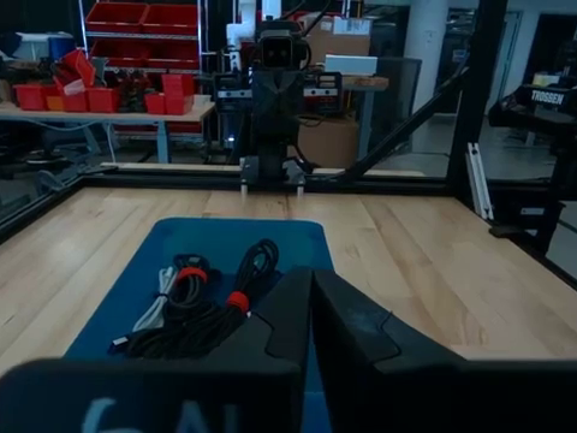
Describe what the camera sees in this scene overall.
A wooden workbench has a blue mat on it with bundled cables, some of them held by red ties. Dark gripper jaws fill the near edge of the view, and a robot arm stands on the far side of the table. Behind it is a workshop area with red bins, shelves and cardboard boxes.

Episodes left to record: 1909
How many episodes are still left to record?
1909 episodes

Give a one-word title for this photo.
Workshop

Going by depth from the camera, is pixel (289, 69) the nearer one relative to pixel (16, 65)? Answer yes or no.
Yes.

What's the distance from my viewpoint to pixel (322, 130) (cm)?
Approximately 241 cm.

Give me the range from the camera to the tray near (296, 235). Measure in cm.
Approximately 45 cm.

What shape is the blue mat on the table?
Rectangular with rounded corners

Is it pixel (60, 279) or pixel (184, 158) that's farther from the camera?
Pixel (184, 158).

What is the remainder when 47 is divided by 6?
The remainder is 5, since 6 times 7 is 42.

